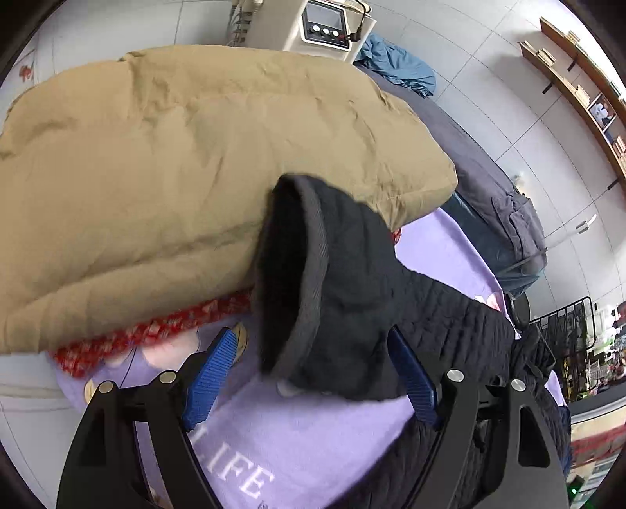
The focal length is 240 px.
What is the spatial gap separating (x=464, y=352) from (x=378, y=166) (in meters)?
0.295

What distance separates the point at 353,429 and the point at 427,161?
0.304 metres

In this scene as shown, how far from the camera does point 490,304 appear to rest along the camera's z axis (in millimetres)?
412

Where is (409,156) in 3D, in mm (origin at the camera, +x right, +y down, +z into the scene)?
(97, -107, 211)

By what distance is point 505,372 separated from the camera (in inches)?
12.72

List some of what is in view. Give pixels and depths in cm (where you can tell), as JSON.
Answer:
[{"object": "lilac printed blanket", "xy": [313, 439], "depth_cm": 19.7}, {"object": "tan duvet", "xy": [196, 157]}]

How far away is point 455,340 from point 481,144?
1.547 meters

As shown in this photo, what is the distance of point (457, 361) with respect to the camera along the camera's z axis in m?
0.285

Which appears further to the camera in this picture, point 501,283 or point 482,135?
point 482,135

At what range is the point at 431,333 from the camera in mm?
306

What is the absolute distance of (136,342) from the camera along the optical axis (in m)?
0.164

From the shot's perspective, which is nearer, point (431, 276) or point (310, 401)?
point (310, 401)

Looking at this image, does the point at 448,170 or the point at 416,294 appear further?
the point at 416,294

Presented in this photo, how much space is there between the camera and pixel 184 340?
198 mm

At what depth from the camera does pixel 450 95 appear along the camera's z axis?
3.608ft

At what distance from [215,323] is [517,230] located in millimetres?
888

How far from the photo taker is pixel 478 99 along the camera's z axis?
102.8 cm

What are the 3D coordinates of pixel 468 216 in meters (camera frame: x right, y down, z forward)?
(0.554, -0.169, 0.716)
